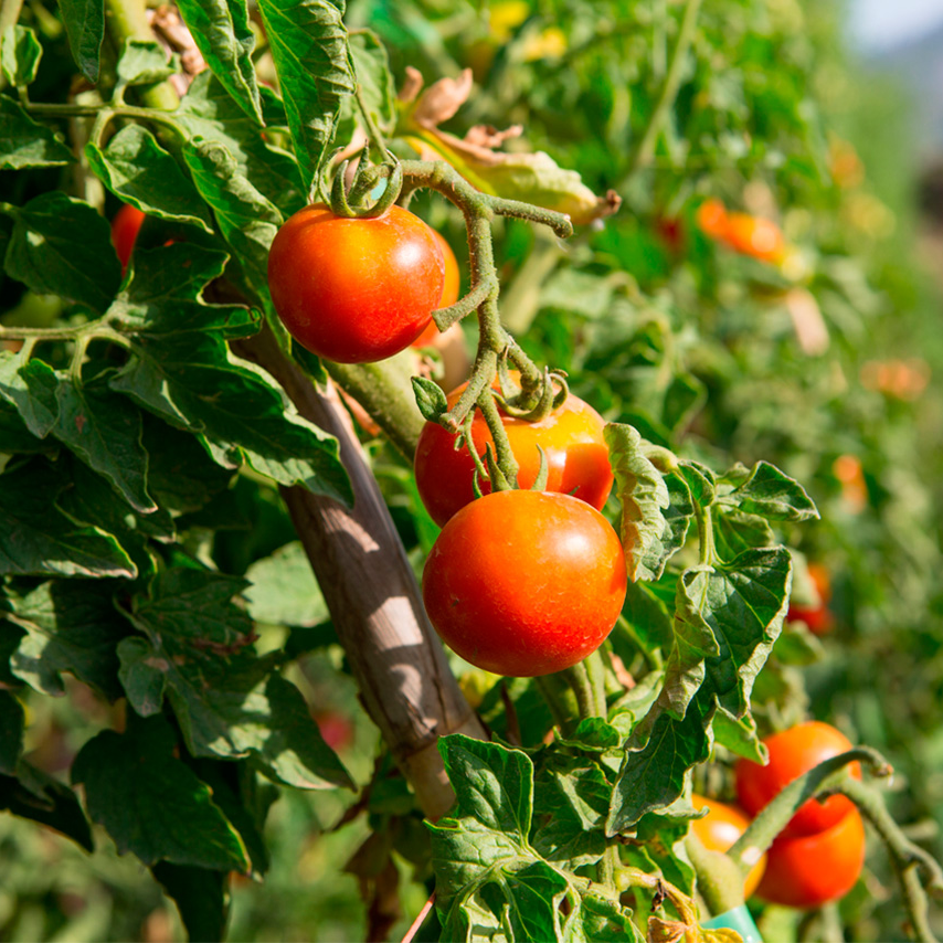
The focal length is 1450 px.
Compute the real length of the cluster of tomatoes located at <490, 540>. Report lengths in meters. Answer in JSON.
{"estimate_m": 0.152}

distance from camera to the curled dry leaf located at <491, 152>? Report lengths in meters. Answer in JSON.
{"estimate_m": 0.545}

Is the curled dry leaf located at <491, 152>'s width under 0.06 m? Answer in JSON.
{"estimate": true}

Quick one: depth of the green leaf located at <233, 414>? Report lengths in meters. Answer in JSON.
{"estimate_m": 0.474}

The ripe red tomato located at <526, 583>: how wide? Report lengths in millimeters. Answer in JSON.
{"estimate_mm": 58}

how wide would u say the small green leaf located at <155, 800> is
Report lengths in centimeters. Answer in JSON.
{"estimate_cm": 3.7}

